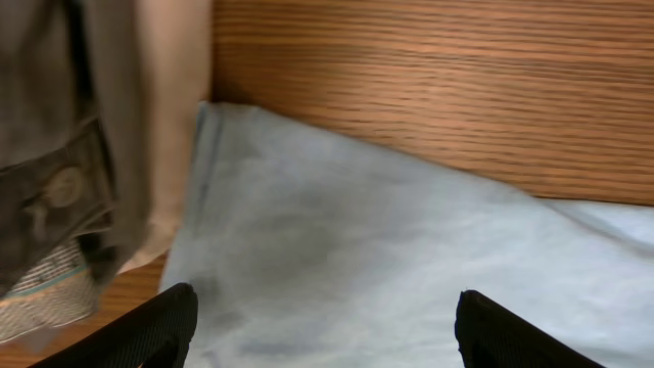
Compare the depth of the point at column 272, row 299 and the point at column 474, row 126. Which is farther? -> point at column 272, row 299
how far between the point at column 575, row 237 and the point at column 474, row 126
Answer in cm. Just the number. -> 9.3
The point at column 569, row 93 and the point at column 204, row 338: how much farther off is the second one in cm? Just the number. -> 4.4
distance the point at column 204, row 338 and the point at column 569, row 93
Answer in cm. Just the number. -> 26.3
